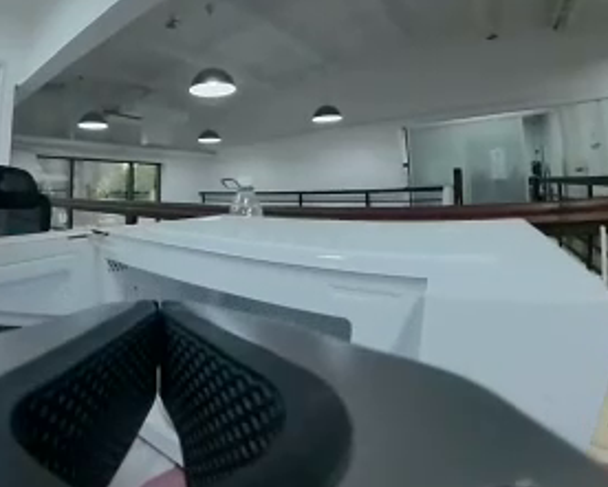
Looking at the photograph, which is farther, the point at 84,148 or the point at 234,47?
the point at 84,148

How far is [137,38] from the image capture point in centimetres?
319.9

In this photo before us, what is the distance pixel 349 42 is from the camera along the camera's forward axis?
420.3 centimetres

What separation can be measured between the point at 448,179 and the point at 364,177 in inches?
52.82

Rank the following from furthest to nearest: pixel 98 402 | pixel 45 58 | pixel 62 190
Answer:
pixel 62 190 → pixel 45 58 → pixel 98 402

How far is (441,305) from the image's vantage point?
0.575 ft

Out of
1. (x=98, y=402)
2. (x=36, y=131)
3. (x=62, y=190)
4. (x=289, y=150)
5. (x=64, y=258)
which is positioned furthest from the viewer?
(x=289, y=150)

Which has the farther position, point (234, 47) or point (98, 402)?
point (234, 47)

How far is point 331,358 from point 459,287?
13.4cm

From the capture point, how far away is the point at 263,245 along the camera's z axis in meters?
0.26

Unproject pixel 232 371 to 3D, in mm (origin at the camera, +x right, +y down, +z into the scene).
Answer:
(-16, 32, 83)

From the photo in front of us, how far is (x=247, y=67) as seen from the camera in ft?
15.31

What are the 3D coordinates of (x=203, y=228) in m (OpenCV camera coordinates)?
(-0.111, -0.015, 0.372)

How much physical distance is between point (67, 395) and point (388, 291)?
0.19 meters

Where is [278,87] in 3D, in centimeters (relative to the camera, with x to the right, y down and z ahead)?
(-30.4, -261.4, 532.7)

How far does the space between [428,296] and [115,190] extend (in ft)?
19.46

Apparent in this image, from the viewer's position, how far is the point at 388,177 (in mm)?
5618

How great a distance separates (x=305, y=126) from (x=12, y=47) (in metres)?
4.53

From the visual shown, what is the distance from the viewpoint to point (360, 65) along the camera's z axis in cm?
498.8

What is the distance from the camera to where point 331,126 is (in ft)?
18.63

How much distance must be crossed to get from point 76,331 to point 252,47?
15.599ft

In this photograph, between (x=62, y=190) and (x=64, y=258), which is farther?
(x=62, y=190)

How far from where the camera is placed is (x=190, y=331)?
94mm
